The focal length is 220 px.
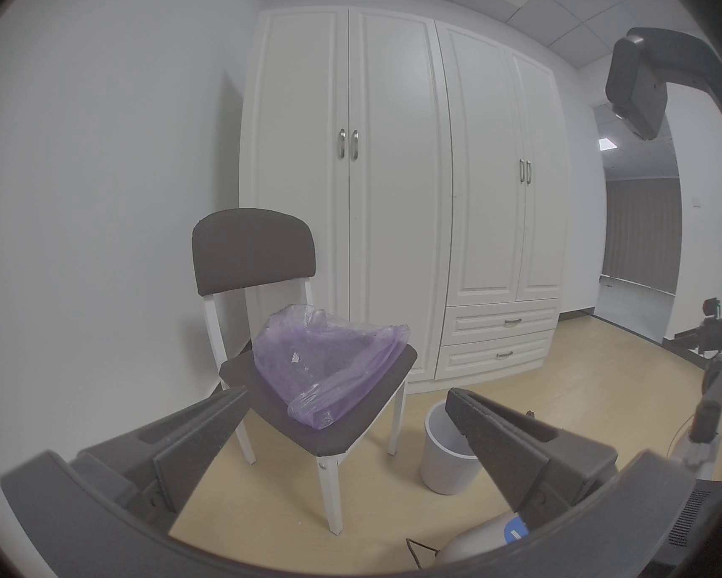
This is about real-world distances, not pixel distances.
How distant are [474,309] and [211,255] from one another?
976 mm

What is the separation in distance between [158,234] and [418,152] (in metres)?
0.933

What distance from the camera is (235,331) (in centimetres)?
102.2

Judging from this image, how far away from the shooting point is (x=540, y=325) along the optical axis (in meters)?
0.994

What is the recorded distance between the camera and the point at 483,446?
0.066 metres

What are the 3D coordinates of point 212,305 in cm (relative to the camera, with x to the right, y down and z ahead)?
(-35.2, 4.1, 45.1)

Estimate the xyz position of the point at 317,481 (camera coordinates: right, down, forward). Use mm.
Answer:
(-129, 609, 545)

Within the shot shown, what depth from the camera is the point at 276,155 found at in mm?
651

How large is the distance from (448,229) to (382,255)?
28.3cm

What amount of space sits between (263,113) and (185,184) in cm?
39.0

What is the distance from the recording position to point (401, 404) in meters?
0.597

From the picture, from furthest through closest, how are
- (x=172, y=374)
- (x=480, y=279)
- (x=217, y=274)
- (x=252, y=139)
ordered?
1. (x=480, y=279)
2. (x=252, y=139)
3. (x=172, y=374)
4. (x=217, y=274)

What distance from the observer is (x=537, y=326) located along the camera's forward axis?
991 mm

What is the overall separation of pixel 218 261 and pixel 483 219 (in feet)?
3.074

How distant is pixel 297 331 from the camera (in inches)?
19.37

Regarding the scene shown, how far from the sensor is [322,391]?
0.313 metres

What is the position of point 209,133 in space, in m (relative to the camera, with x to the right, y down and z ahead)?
(-0.669, -0.700, 0.708)

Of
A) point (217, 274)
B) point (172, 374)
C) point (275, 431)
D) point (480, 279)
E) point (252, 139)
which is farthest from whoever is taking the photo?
point (480, 279)

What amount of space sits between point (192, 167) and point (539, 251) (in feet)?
5.180

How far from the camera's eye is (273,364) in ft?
1.240

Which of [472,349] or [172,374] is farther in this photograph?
[472,349]

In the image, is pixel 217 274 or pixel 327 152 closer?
pixel 217 274
